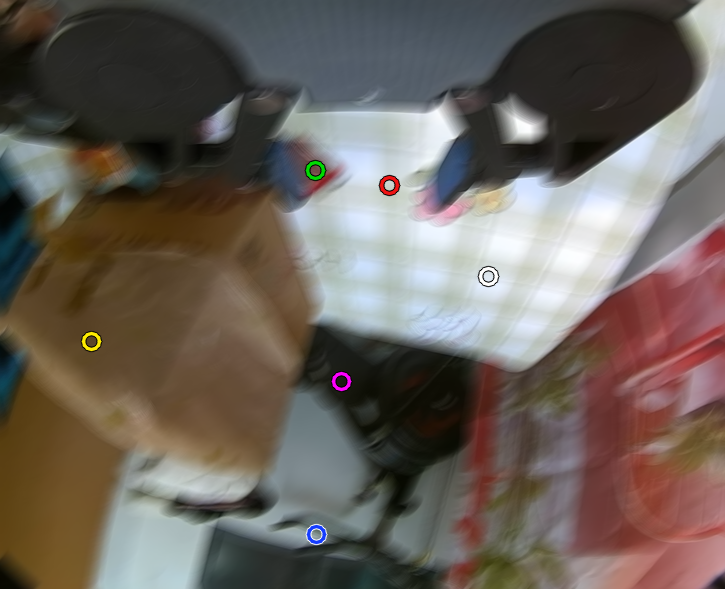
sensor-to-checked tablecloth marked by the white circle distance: 11.6 inches
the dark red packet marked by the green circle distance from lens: 9.7 inches
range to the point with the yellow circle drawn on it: 6.5 inches
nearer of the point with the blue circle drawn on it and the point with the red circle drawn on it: The point with the red circle drawn on it
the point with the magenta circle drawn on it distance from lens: 41.4 inches
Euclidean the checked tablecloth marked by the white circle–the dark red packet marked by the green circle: 7.0 inches
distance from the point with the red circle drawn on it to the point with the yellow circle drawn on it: 9.6 inches
